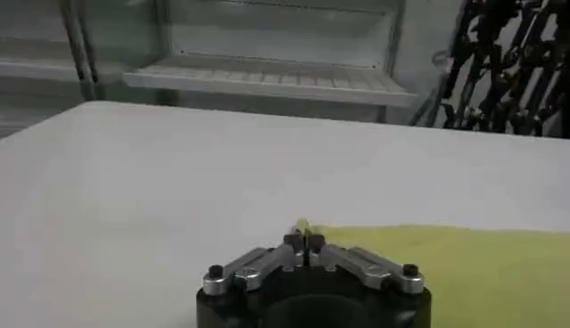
the shirt @ (464, 266) z-depth - 0.215 m.
the spot at (189, 243) distance from lens - 0.218 m.
the spot at (420, 147) distance from viewpoint - 0.407 m.
shallower of the spot at (443, 86) and the spot at (177, 283) - The spot at (177, 283).
